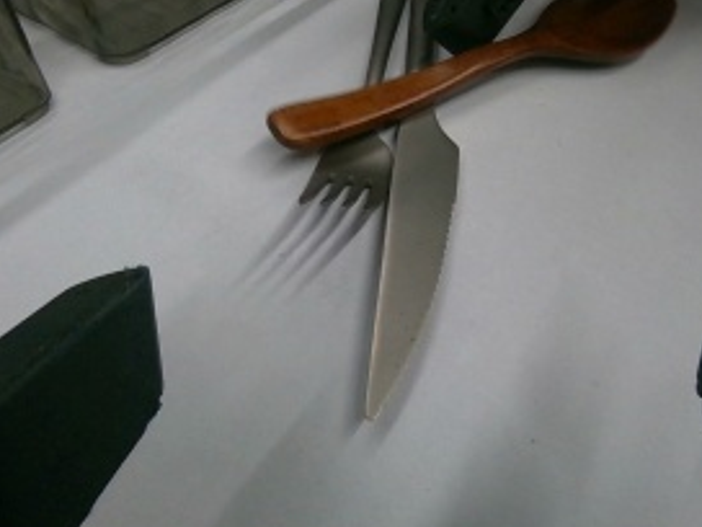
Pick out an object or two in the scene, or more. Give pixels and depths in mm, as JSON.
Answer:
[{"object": "knife blade", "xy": [406, 277], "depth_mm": 149}, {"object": "spoon", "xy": [478, 58], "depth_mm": 199}, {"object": "fork", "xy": [354, 166], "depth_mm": 177}]

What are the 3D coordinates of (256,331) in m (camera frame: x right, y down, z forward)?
(-0.024, 0.017, 0.145)

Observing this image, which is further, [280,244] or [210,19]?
[210,19]

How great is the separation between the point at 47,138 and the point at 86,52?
0.153 feet

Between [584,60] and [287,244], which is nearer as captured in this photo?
[287,244]

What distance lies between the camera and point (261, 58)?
213 millimetres

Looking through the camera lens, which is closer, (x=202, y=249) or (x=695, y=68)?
(x=202, y=249)

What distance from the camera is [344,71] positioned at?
0.211 m

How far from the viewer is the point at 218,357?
140mm

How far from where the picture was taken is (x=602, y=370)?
0.464 ft

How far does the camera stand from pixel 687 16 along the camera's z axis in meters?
0.248

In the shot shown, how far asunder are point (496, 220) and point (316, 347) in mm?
69

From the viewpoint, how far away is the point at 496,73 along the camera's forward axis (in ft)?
0.703

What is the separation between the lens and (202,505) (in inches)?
4.74

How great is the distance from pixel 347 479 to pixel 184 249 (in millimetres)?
77

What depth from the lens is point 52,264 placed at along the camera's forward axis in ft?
0.507

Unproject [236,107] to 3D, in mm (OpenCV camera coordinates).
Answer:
(-40, -54, 196)

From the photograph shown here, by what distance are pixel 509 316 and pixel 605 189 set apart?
0.064m
